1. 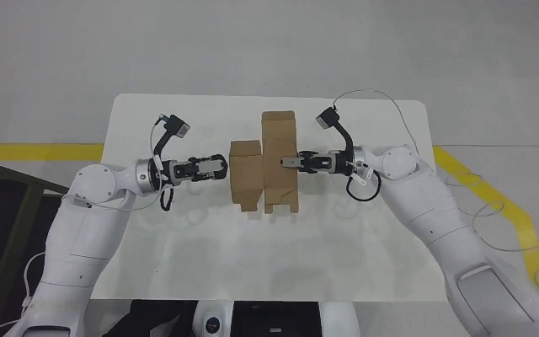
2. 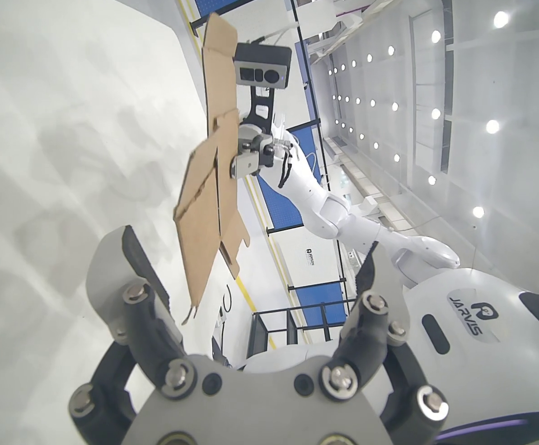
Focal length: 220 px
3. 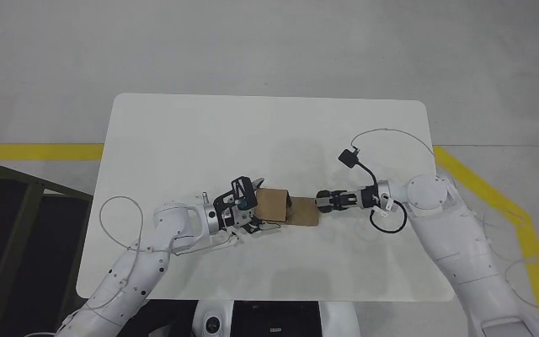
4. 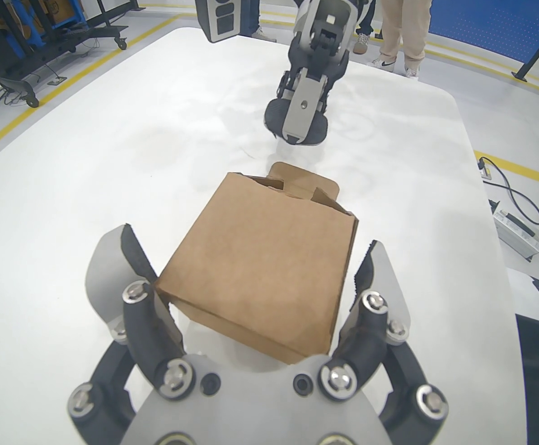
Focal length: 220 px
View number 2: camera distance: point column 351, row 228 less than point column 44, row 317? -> no
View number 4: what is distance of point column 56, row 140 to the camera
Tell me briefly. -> Close to 0.25 meters.
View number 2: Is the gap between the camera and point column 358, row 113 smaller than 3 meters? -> no
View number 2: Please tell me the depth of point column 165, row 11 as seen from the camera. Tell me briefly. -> About 1.83 meters.
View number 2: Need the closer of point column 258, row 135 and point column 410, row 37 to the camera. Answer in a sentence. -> It looks like point column 258, row 135 is nearer.
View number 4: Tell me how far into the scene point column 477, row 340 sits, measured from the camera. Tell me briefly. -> Somewhere near 0.17 meters.
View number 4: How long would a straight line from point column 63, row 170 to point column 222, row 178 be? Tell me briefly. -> approx 0.18 meters
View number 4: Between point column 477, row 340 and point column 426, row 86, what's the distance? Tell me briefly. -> Around 0.46 meters, point to point.
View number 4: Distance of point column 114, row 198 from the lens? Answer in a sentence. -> I'd say 0.21 meters.
